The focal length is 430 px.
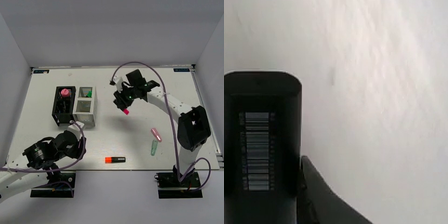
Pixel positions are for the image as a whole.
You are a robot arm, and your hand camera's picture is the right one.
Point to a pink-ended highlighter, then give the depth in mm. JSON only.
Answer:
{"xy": [259, 122], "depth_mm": 122}

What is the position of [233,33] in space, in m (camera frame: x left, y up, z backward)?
(0.066, 0.051, -0.268)

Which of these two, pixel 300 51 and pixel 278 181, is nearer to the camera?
pixel 278 181

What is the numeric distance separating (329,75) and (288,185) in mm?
147

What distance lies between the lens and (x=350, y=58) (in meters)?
0.273

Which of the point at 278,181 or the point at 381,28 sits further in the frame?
the point at 381,28

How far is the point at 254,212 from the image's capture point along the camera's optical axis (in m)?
0.136

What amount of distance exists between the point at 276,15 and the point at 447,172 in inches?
5.86

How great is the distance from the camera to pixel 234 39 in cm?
26.8

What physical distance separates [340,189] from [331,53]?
8.9 cm

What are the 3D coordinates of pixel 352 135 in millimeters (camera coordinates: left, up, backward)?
(-10, -15, -278)

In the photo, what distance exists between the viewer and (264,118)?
121 millimetres

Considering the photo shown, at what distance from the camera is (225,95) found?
120 mm

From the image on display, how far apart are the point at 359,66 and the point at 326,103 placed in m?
0.031

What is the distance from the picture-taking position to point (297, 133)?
129 mm

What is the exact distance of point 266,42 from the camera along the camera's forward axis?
0.884 feet

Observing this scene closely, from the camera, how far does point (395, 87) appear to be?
27.7cm
